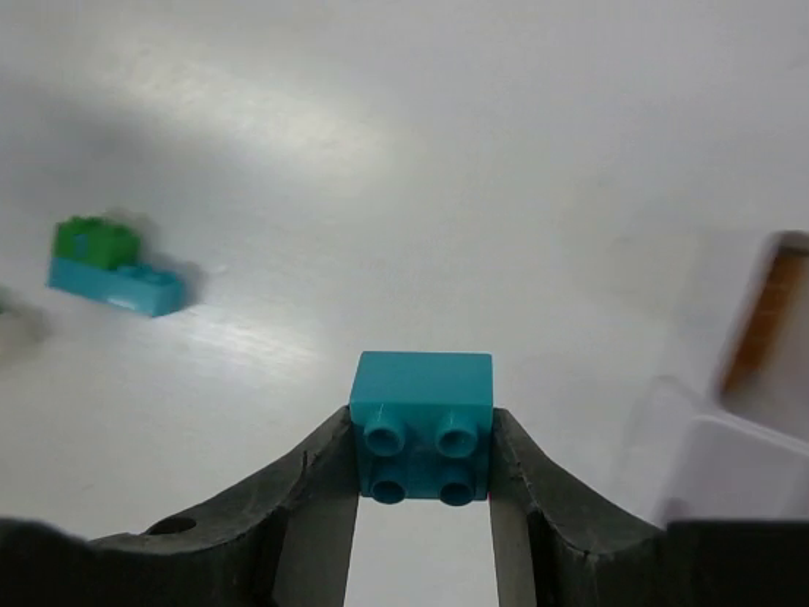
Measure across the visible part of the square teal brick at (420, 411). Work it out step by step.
Real size ≈ 3.6 cm
Edges: (419, 499), (422, 352)
Size in the image = √((422 − 419)² + (499 − 352)²) = 147 px
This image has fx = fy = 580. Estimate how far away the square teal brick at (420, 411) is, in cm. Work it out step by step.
Distance from the camera = focal length × real size / size in the image = 580 × 3.6 / 147 = 14.2 cm
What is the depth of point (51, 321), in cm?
35.5
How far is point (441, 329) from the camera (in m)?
0.344
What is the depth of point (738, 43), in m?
0.301
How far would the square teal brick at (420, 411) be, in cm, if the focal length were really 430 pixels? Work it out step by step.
Distance from the camera = focal length × real size / size in the image = 430 × 3.6 / 147 = 10.5 cm
